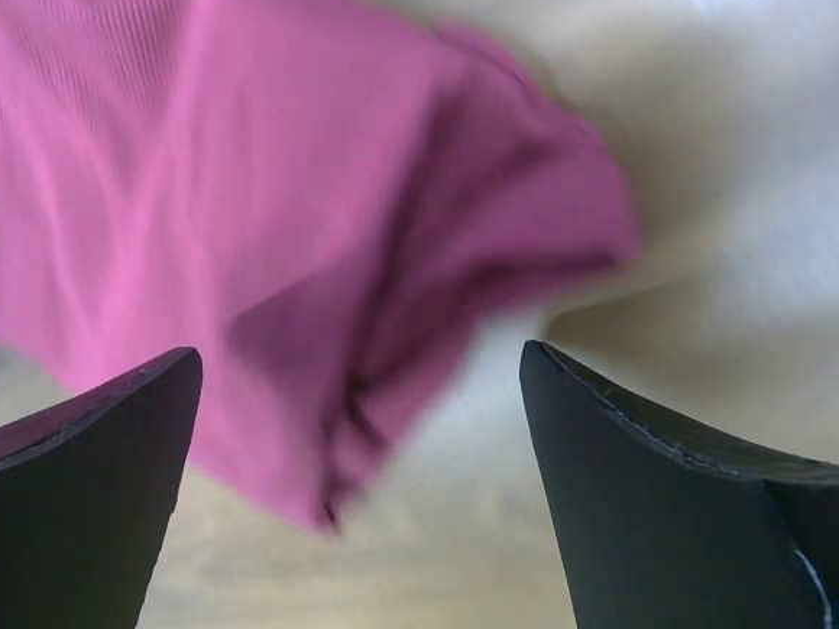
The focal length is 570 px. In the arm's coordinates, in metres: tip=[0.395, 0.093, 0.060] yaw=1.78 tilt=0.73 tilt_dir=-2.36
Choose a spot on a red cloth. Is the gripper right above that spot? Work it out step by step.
Red cloth: pixel (181, 145)
Going straight down, the gripper lands at: (394, 331)
Error right in the picture ≈ -0.064 m
Error up in the picture ≈ 0.054 m
Picture right, in the arm's axes = (cos(yaw), sin(yaw)) = (cos(1.78), sin(1.78)) = (-0.208, 0.978)
Picture up, in the arm's axes = (-sin(yaw), cos(yaw)) = (-0.978, -0.208)
Move = error right × picture right + error up × picture up = -0.064 × (-0.208, 0.978) + 0.054 × (-0.978, -0.208) = (-0.040, -0.074) m
Goal = tip + move = (0.395, 0.093) + (-0.040, -0.074) = (0.355, 0.019) m
Distance to move = √((-0.040)² + (-0.074)²) = 0.084 m
Lined up (within 0.02 m)? 0.084 ≥ 0.02, so no
